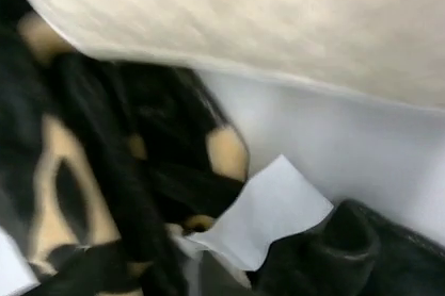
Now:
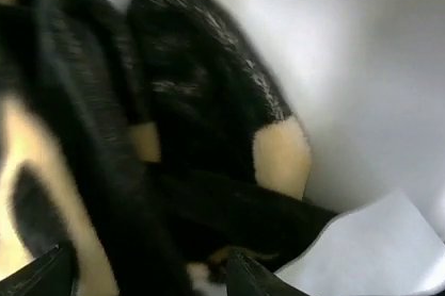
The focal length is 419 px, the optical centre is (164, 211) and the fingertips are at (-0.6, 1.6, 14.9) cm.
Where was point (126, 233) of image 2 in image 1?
[125, 201]
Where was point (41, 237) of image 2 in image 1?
[70, 203]
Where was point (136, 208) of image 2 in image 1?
[131, 184]
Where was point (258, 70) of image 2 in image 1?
[205, 98]
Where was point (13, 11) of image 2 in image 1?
[49, 71]
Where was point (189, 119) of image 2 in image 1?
[164, 131]
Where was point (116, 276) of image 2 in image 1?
[119, 228]
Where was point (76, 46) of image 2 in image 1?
[90, 88]
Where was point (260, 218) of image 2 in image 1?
[215, 194]
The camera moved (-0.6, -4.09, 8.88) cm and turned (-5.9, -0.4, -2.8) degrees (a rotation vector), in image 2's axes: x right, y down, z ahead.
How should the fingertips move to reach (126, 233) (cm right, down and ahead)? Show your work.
Same point in image 1: (125, 201)
Lens distortion: small
Without the rotation = (125, 201) rotated by (5.9, 0.4, 2.8) degrees = (129, 156)
Parallax in y = 156 − 233 = -77 px
Pixels from centre = 156 − 211 = -55 px
Depth = (focal length × move down − pixels from centre × move ahead) / parallax = (419 × (-4.09) − (-55) × 8.88) / (-77) = (-1713.71 − (-488.4)) / (-77) = -1225.31 / (-77) = 15.9 cm
Right of the camera = (x − centre x) × depth / focal length = (126 − 164) × 15.9 / 419 = -1.4 cm
Down from the camera = (y − centre y) × depth / focal length = (233 − 211) × 15.9 / 419 = 0.8 cm
From the fingertips = (right, down, depth) − fingertips = (-1.4, 0.8, 15.9) − (-0.6, 1.6, 14.9) = (-0.8, -0.8, 1.0) cm
Between the fingers? maybe
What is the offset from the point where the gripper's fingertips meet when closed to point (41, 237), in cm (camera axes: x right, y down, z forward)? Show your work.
Same point in image 1: (70, 203)
Lens distortion: small
Without the rotation = (70, 203) rotated by (5.9, 0.4, 2.8) degrees = (74, 155)
Parallax in y = 155 − 237 = -82 px
Pixels from centre = 155 − 211 = -56 px
Depth = (focal length × move down − pixels from centre × move ahead) / parallax = (419 × (-4.09) − (-56) × 8.88) / (-82) = (-1713.71 − (-497.28)) / (-82) = -1216.43 / (-82) = 14.8 cm
Right of the camera = (x − centre x) × depth / focal length = (41 − 164) × 14.8 / 419 = -4.3 cm
Down from the camera = (y − centre y) × depth / focal length = (237 − 211) × 14.8 / 419 = 0.9 cm
From the fingertips = (right, down, depth) − fingertips = (-4.3, 0.9, 14.8) − (-0.6, 1.6, 14.9) = (-3.7, -0.7, -0.1) cm
Between the fingers? maybe
